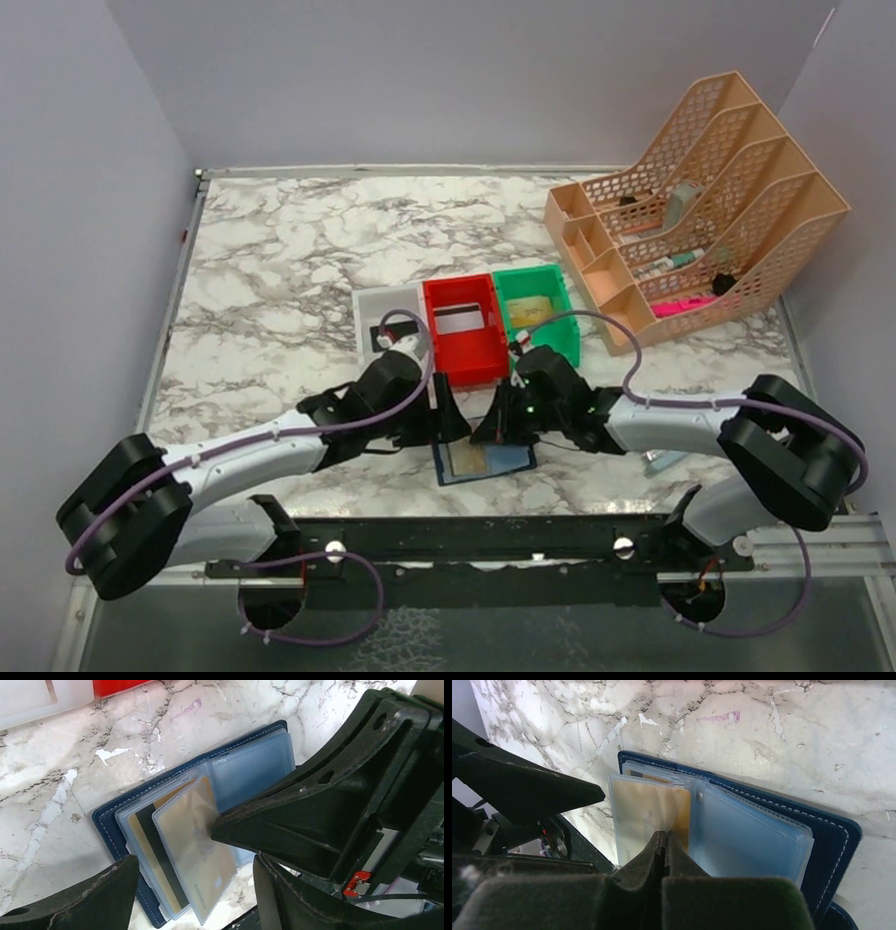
[request] closest to fingertips? the navy card holder seen at [105, 826] / the gold credit card seen at [192, 845]
Format: JSON
[reply] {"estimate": "gold credit card"}
